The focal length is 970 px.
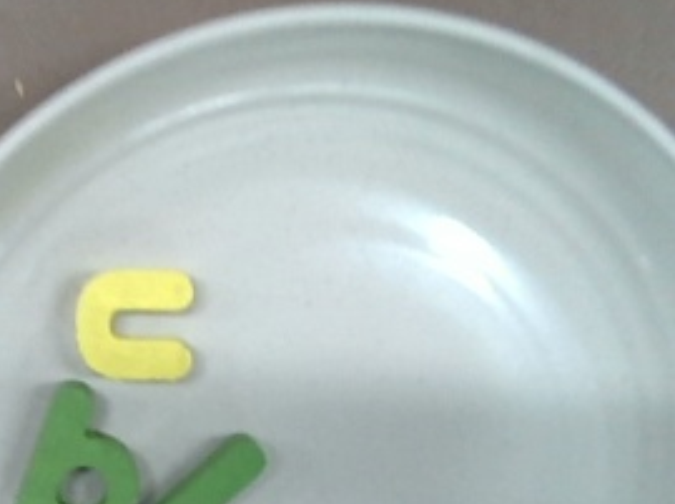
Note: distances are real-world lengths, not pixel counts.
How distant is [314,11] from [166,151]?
0.130ft

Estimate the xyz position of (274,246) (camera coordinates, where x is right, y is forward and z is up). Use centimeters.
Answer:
(-1.4, 21.1, 0.1)

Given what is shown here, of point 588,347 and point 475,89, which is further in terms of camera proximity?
point 588,347

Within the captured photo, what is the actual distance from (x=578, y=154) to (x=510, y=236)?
21mm

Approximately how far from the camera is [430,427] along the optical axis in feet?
0.729

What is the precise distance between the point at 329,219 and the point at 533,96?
1.83 inches

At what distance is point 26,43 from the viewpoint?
0.199 meters

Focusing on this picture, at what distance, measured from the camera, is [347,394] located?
8.55 inches

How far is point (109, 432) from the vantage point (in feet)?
0.669

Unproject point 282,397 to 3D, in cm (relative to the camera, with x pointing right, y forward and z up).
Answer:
(-1.2, 21.4, -3.2)

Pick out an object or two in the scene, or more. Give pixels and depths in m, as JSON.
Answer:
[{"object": "beige plate", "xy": [483, 440], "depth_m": 0.226}]

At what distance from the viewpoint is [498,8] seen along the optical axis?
0.738ft

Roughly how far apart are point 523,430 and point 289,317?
0.198 ft

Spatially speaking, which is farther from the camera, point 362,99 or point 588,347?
point 588,347

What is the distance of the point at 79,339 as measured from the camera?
0.642ft

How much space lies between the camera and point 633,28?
0.233 meters

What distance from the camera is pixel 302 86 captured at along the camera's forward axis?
20.4 centimetres
